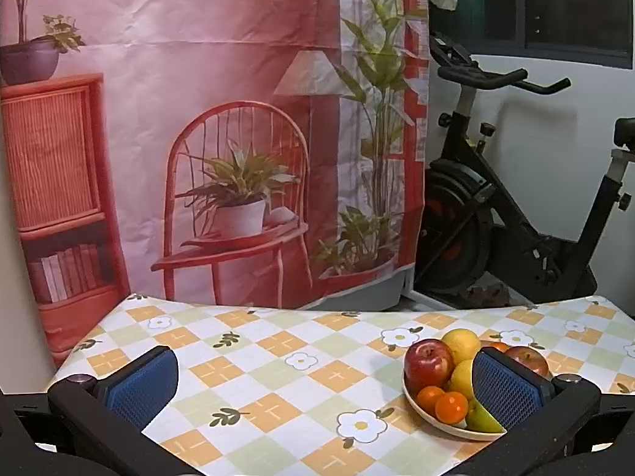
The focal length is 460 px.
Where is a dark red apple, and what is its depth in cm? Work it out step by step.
Pixel: (429, 360)
Edge pixels: (403, 372), (452, 356)
Size in pixels = √((452 − 403)² + (372 − 356)²) = 52 px
True size ≈ 6.0 cm
Depth = focal length × true size ÷ size in pixels = 460 × 6.0 ÷ 52 = 53.1 cm
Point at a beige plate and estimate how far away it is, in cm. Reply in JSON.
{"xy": [450, 430], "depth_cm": 44.2}
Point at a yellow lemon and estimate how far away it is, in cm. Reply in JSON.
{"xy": [463, 341], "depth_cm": 54.6}
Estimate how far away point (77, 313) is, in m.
0.88
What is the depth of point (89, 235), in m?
0.86
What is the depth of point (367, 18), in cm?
120.0
